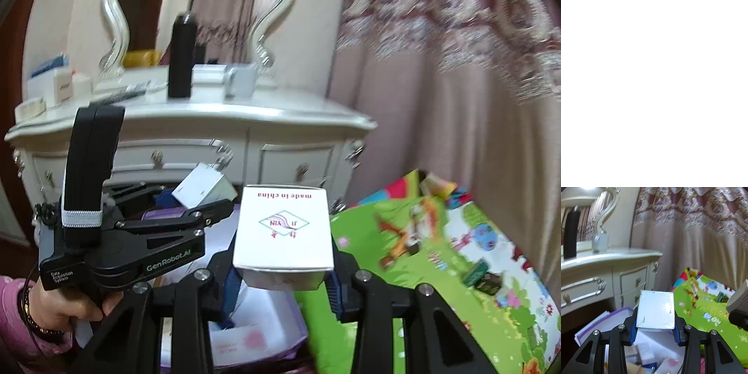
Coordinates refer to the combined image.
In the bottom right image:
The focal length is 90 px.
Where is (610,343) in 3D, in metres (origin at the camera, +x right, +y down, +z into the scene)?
(-0.035, 0.049, 0.051)

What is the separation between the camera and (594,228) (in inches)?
19.76

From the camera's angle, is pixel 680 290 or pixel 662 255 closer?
pixel 680 290

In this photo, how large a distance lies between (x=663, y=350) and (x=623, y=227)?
99.4 cm

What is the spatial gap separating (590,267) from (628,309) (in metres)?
0.22

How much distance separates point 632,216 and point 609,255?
757 mm

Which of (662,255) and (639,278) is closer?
(639,278)

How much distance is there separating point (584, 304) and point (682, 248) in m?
0.73

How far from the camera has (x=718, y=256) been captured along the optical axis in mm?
560

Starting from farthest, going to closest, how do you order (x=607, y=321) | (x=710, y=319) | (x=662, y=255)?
(x=662, y=255) > (x=710, y=319) > (x=607, y=321)

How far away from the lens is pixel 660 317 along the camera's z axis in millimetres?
87

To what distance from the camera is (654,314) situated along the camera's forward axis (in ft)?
0.29

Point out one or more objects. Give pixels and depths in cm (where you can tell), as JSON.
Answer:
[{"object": "cream dressing table", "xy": [598, 267], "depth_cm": 29.1}, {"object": "green play mat", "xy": [720, 316], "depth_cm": 32.8}, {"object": "plain white box", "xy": [655, 311], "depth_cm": 9.1}, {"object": "white mug", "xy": [600, 242], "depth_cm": 31.0}, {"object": "black bottle", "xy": [569, 234]}]

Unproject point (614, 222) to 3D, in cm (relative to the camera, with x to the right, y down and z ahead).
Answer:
(-36.9, -54.0, 63.0)

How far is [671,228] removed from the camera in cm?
67.0

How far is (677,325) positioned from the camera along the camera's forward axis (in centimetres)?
7.8

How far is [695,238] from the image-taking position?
2.015 feet

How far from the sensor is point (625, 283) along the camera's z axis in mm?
419
